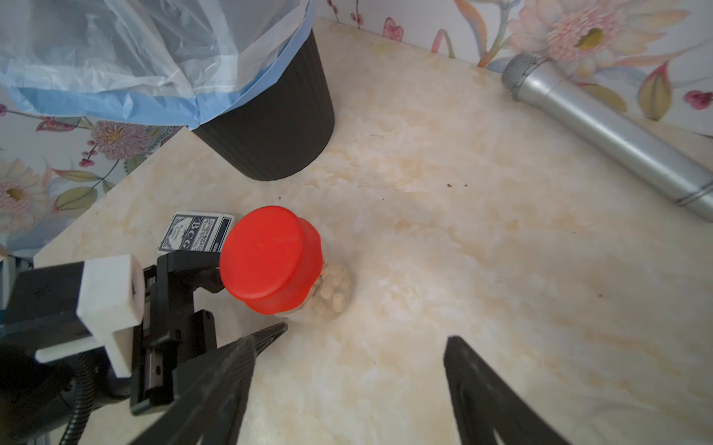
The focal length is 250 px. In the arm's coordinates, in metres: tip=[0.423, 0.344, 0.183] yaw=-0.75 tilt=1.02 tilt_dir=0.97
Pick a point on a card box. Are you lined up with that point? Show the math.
Card box: pixel (197, 230)
Where the gripper would land, going straight down: (391, 365)
Error right in the image ≈ -0.256 m
Error up in the image ≈ 0.152 m
Image right, in the arm's axes = (cos(yaw), sin(yaw)) = (cos(-0.75), sin(-0.75)) = (0.732, -0.682)
Image up, in the arm's axes = (-sin(yaw), cos(yaw)) = (0.682, 0.732)
Move = error right * image right + error up * image up = -0.256 * (0.732, -0.682) + 0.152 * (0.682, 0.732) = (-0.084, 0.286) m
Target = tip + move = (0.423, 0.344) + (-0.084, 0.286) = (0.339, 0.630) m
Distance to move = sqrt((-0.084)^2 + 0.286^2) = 0.298 m
Lined up (within 0.02 m)? 0.298 >= 0.02, so no
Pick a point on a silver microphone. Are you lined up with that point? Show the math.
Silver microphone: pixel (609, 131)
Where the gripper would land, going straight down: (391, 365)
Error right in the image ≈ 0.238 m
Error up in the image ≈ 0.193 m
Image right, in the arm's axes = (cos(yaw), sin(yaw)) = (cos(-0.75), sin(-0.75)) = (0.732, -0.682)
Image up, in the arm's axes = (-sin(yaw), cos(yaw)) = (0.682, 0.732)
Move = error right * image right + error up * image up = 0.238 * (0.732, -0.682) + 0.193 * (0.682, 0.732) = (0.306, -0.021) m
Target = tip + move = (0.423, 0.344) + (0.306, -0.021) = (0.729, 0.323) m
Distance to move = sqrt(0.306^2 + (-0.021)^2) = 0.307 m
Lined up (within 0.02 m)? 0.307 >= 0.02, so no
